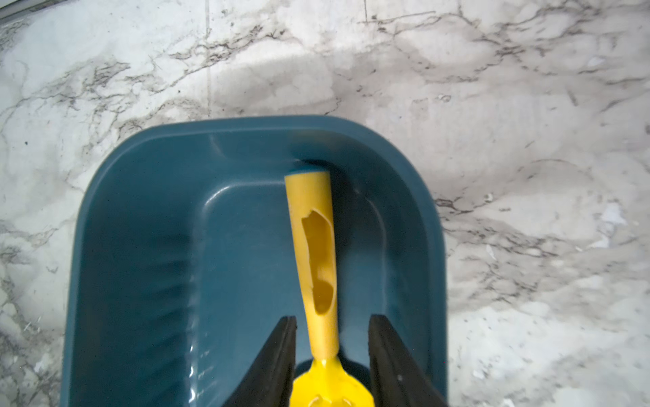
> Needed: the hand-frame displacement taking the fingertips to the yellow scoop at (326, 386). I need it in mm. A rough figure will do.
left: 1 mm; down: 65 mm; forward: 14 mm
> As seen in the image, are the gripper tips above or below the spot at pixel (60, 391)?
above
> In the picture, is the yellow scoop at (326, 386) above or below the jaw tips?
below
